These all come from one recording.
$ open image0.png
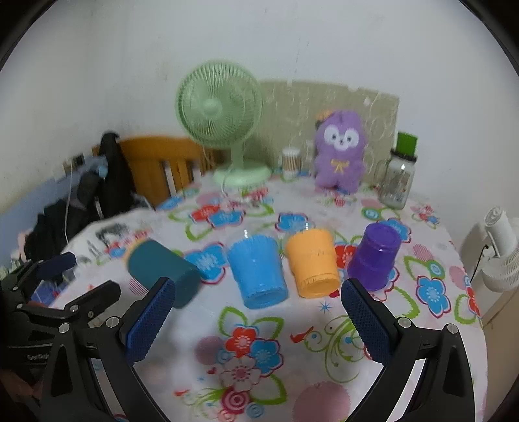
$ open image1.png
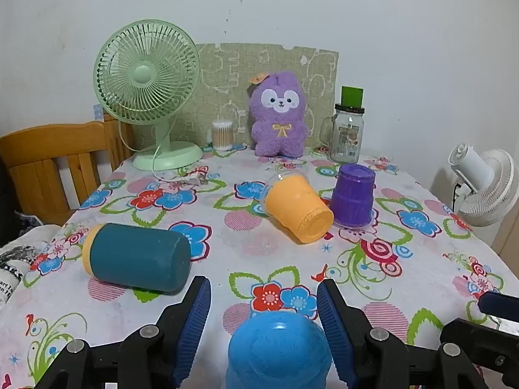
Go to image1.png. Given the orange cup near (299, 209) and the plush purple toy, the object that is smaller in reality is the orange cup.
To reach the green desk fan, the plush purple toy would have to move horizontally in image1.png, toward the left.
